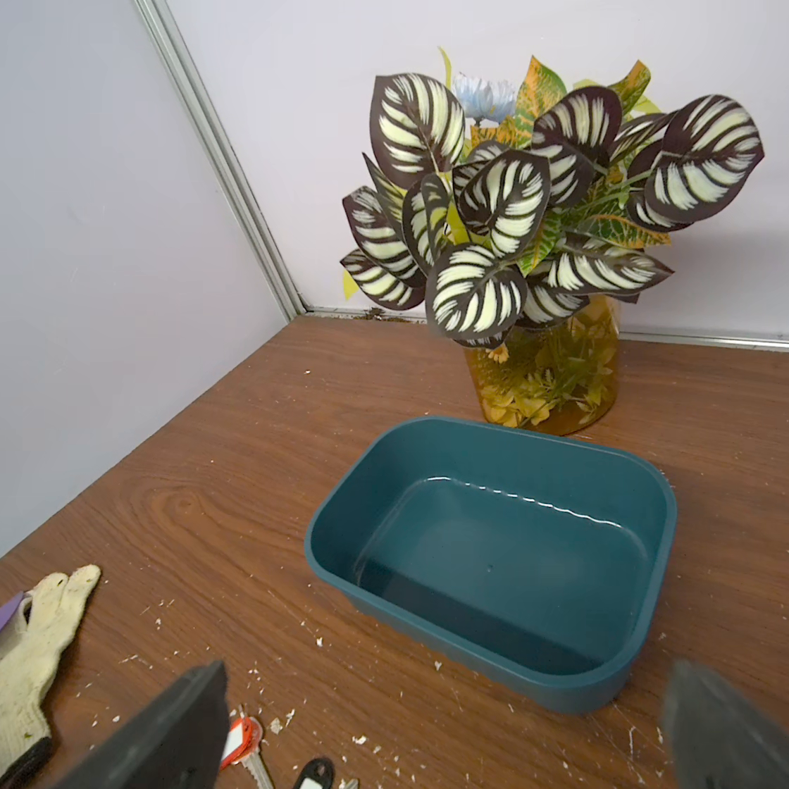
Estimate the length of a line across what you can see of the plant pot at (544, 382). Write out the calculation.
True size ≈ 13.3 cm
Edge pixels: (480, 404), (617, 351)
Size in pixels = √((617 - 480)² + (404 - 351)²) = 147 px
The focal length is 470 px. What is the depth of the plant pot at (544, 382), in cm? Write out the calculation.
Depth = focal length · true size / size in pixels = 470 · 13.3 / 147 = 42.5 cm
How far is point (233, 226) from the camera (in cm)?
79.1
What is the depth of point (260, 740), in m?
0.329
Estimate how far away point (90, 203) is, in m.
0.627
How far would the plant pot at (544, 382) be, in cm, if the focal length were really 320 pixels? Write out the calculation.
Depth = focal length · true size / size in pixels = 320 · 13.3 / 147 = 29.0 cm
